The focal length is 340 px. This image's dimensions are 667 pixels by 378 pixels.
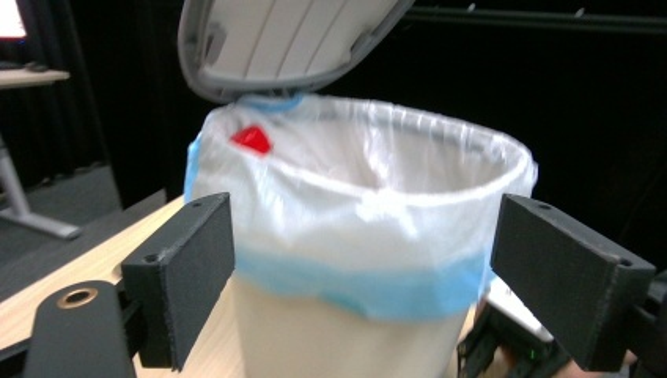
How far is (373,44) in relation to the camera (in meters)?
0.303

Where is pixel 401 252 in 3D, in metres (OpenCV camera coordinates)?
(0.030, 0.028, 0.152)

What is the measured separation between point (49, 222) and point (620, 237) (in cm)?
243.8

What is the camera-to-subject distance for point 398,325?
19.3 cm

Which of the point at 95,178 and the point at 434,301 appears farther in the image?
the point at 95,178

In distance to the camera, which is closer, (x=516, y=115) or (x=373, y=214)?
(x=373, y=214)

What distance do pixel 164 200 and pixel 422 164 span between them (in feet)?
5.917

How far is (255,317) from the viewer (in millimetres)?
235

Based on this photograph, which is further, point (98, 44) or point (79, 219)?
point (79, 219)

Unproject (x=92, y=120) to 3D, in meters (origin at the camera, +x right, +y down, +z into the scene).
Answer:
(-1.586, -0.451, 2.223)

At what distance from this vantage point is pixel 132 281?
2.39 inches

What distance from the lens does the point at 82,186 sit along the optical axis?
6.804 ft

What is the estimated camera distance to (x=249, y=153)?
7.32 inches

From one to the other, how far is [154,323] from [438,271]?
0.407ft

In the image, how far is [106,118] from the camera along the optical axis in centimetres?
134.2

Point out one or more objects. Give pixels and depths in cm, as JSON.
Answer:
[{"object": "bin", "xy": [346, 331], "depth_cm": 19.7}, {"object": "lid", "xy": [283, 40], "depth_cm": 25.9}, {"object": "red cap", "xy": [252, 140], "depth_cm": 27.3}]

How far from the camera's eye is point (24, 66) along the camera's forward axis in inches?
55.37

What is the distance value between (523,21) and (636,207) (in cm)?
73.4
